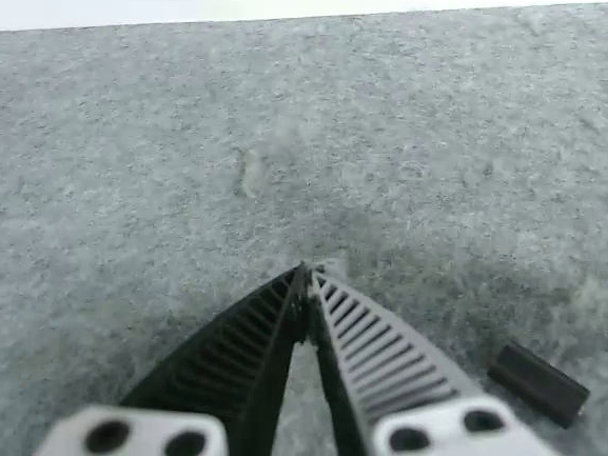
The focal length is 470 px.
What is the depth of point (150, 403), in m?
0.078
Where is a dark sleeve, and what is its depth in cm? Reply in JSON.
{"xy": [535, 381], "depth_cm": 18.0}
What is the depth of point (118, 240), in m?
0.260
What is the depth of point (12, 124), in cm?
34.4
